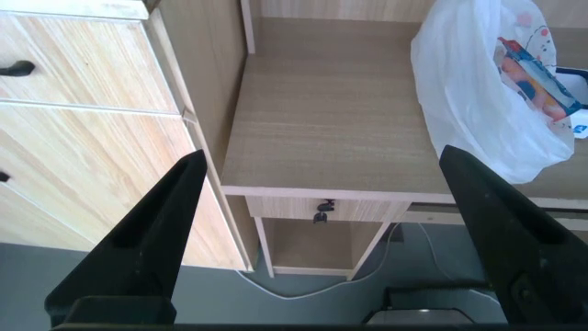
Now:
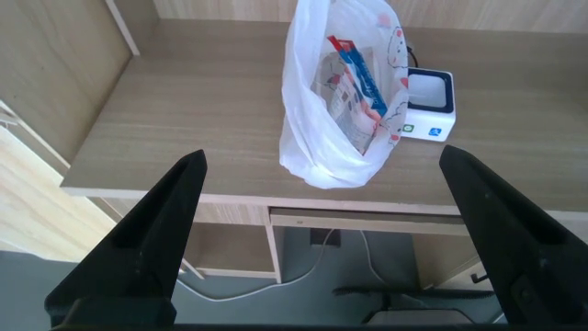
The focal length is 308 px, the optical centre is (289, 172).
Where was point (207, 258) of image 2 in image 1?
[281, 257]
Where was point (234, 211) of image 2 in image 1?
[373, 209]
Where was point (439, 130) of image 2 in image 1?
[584, 127]
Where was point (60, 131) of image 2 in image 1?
[211, 130]
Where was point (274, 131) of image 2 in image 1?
[414, 130]
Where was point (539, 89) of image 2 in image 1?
out of view
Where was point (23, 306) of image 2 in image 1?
hidden
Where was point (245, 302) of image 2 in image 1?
[318, 301]
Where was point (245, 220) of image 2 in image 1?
[377, 216]
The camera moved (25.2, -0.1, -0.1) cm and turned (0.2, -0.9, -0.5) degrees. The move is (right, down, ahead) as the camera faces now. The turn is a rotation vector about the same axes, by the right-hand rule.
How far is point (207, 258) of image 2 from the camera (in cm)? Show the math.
Match in image 1: (281, 257)
Lens distortion: small
With the camera's turn undone = (281, 257) rotated by (-0.2, 0.9, 0.5) degrees = (285, 258)
Shift in x = 285 - 207 = 78 px
Pixels from centre = 285 - 289 = -4 px
Depth = (focal length × move right - pixels from centre × move ahead) / shift = (308 × 25.2 - (-4) × (-0.1)) / 78 = (7761.6 - 0.4) / 78 = 7761.2 / 78 = 99.5 cm
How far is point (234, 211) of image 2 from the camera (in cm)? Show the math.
Match in image 1: (373, 209)
Lens distortion: small
With the camera's turn undone = (373, 209) rotated by (-0.2, 0.9, 0.5) degrees = (378, 211)
Shift in x = 378 - 234 = 144 px
Pixels from centre = 378 - 289 = 89 px
Depth = (focal length × move right - pixels from centre × move ahead) / shift = (308 × 25.2 - 89 × (-0.1)) / 144 = (7761.6 - (-8.9)) / 144 = 7770.5 / 144 = 54.0 cm
